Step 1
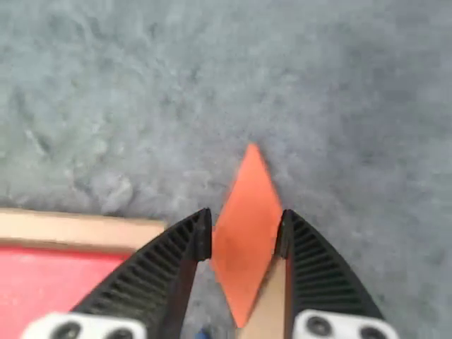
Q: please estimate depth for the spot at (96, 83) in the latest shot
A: 141 millimetres
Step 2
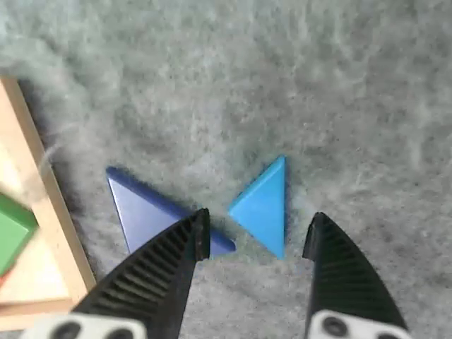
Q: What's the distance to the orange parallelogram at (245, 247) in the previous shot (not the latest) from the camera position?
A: 135 millimetres
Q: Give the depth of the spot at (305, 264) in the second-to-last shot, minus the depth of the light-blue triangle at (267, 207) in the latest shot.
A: -43 millimetres
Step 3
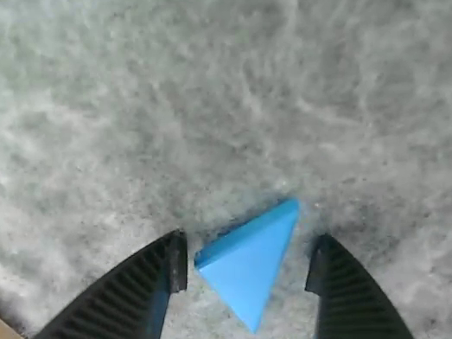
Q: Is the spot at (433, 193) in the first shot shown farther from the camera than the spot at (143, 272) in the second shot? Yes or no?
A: yes
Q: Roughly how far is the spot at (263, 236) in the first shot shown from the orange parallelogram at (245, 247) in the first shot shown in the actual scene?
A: 9 millimetres
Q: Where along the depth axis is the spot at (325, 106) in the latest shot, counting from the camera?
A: 102 millimetres
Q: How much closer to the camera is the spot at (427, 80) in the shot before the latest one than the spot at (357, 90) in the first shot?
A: 26 millimetres
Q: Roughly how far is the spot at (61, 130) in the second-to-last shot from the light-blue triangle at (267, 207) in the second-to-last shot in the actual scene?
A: 93 millimetres
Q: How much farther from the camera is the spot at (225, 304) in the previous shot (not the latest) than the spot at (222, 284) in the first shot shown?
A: 34 millimetres
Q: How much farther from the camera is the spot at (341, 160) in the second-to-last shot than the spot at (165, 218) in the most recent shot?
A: 21 millimetres
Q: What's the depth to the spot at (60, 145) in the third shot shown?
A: 106 millimetres
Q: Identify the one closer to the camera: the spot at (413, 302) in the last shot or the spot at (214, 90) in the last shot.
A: the spot at (214, 90) in the last shot
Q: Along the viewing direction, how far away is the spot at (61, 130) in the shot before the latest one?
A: 135 millimetres
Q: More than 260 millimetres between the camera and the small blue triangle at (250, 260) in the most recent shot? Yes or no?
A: no
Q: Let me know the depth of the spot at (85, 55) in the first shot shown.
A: 141 millimetres
